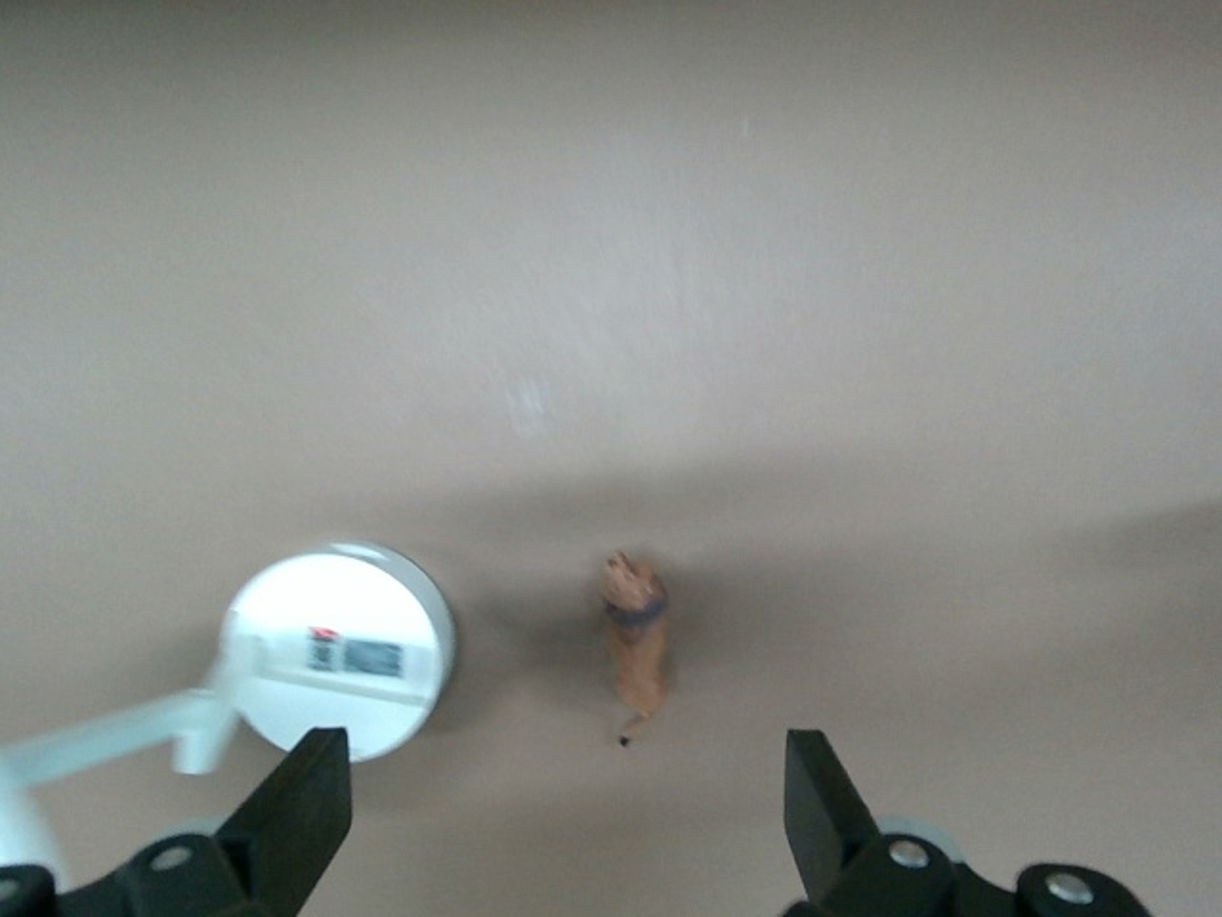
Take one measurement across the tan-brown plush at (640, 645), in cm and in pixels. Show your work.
Real size ≈ 3.0 cm
Edge pixels: (611, 649), (666, 643)
Size in pixels = √((666 − 611)² + (649 − 643)²) = 55 px
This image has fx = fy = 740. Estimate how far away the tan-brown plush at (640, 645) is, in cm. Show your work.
Distance = focal length × real size / size in pixels = 740 × 3.0 / 55 = 40.4 cm
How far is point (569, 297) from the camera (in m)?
0.420
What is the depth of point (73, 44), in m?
0.404
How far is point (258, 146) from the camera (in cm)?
41.0
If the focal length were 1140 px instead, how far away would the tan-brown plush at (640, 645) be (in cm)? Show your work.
Distance = focal length × real size / size in pixels = 1140 × 3.0 / 55 = 62.2 cm
